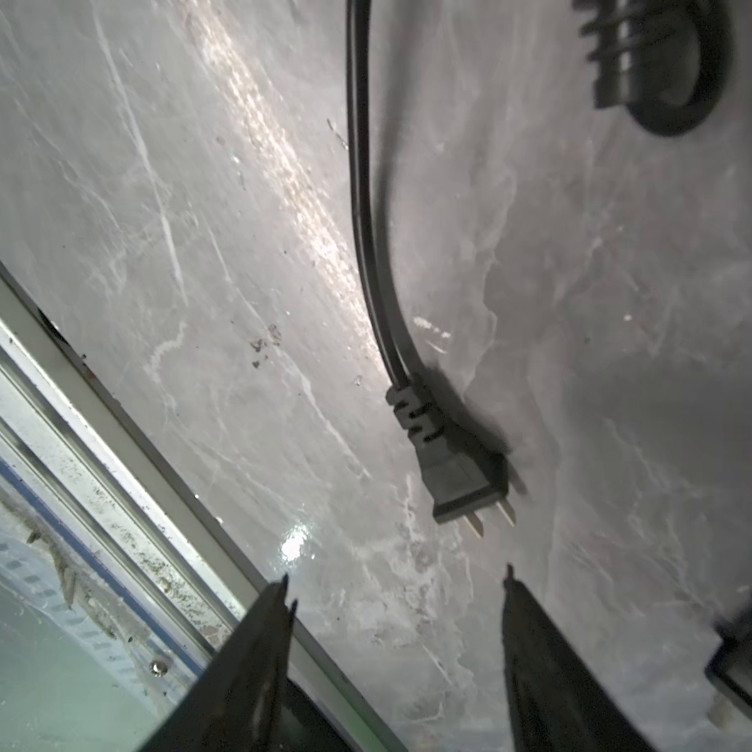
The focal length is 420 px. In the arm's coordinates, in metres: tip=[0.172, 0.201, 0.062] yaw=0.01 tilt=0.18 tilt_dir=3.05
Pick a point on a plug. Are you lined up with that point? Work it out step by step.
Plug: at (467, 469)
Going straight down, the gripper lands at: (412, 450)
Error right in the picture ≈ 0.018 m
Error up in the picture ≈ 0.005 m, ignoring height (the point only appears below the landing spot because of the viewpoint)
Picture right, in the arm's axes = (cos(yaw), sin(yaw)) = (cos(0.01), sin(0.01)) = (1.000, 0.010)
Picture up, in the arm's axes = (-sin(yaw), cos(yaw)) = (-0.010, 1.000)
Move = error right * picture right + error up * picture up = 0.018 * (1.000, 0.010) + 0.005 * (-0.010, 1.000) = (0.018, 0.005) m
New position = tip + move = (0.172, 0.201) + (0.018, 0.005) = (0.190, 0.206) m
Distance to move = sqrt(0.018^2 + 0.005^2) = 0.019 m
Lined up (within 0.02 m)? 0.019 < 0.02, so yes
